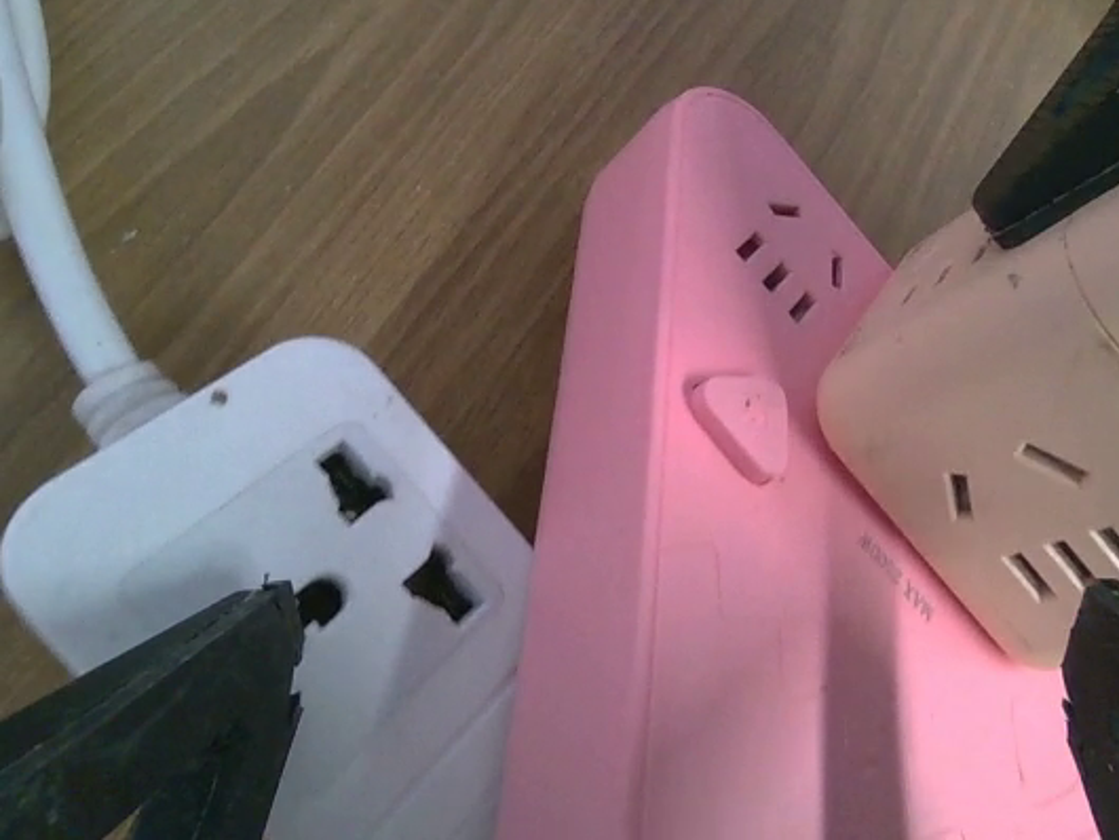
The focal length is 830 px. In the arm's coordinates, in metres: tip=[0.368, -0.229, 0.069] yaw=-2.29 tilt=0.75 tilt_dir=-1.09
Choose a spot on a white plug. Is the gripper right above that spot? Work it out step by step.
White plug: at (1105, 397)
Going straight down, the gripper lands at: (679, 639)
Error right in the picture: about 0.042 m
Error up in the picture: about 0.025 m
Picture right, in the arm's axes = (cos(yaw), sin(yaw)) = (cos(-2.29), sin(-2.29)) = (-0.659, -0.752)
Picture up, in the arm's axes = (-sin(yaw), cos(yaw)) = (0.752, -0.659)
Move = error right * picture right + error up * picture up = 0.042 * (-0.659, -0.752) + 0.025 * (0.752, -0.659) = (-0.009, -0.048) m
Target = tip + move = (0.368, -0.229) + (-0.009, -0.048) = (0.359, -0.277) m
Length of the move = sqrt((-0.009)^2 + (-0.048)^2) = 0.049 m
Lined up (within 0.02 m)? 0.049 >= 0.02, so no
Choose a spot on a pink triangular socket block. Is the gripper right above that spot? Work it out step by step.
Pink triangular socket block: at (740, 408)
Going straight down, the gripper lands at: (679, 639)
Error right in the picture: about 0.010 m
Error up in the picture: about 0.028 m
Picture right, in the arm's axes = (cos(yaw), sin(yaw)) = (cos(-2.29), sin(-2.29)) = (-0.659, -0.752)
Picture up, in the arm's axes = (-sin(yaw), cos(yaw)) = (0.752, -0.659)
Move = error right * picture right + error up * picture up = 0.010 * (-0.659, -0.752) + 0.028 * (0.752, -0.659) = (0.014, -0.026) m
Target = tip + move = (0.368, -0.229) + (0.014, -0.026) = (0.382, -0.255) m
Length of the move = sqrt(0.014^2 + (-0.026)^2) = 0.030 m
Lined up (within 0.02 m)? 0.030 >= 0.02, so no
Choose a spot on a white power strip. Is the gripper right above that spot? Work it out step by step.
White power strip: at (298, 471)
Going straight down, the gripper lands at: (679, 639)
Error right in the picture: about -0.045 m
Error up in the picture: about 0.021 m
Picture right, in the arm's axes = (cos(yaw), sin(yaw)) = (cos(-2.29), sin(-2.29)) = (-0.659, -0.752)
Picture up, in the arm's axes = (-sin(yaw), cos(yaw)) = (0.752, -0.659)
Move = error right * picture right + error up * picture up = -0.045 * (-0.659, -0.752) + 0.021 * (0.752, -0.659) = (0.045, 0.020) m
Target = tip + move = (0.368, -0.229) + (0.045, 0.020) = (0.413, -0.209) m
Length of the move = sqrt(0.045^2 + 0.020^2) = 0.049 m
Lined up (within 0.02 m)? 0.049 >= 0.02, so no
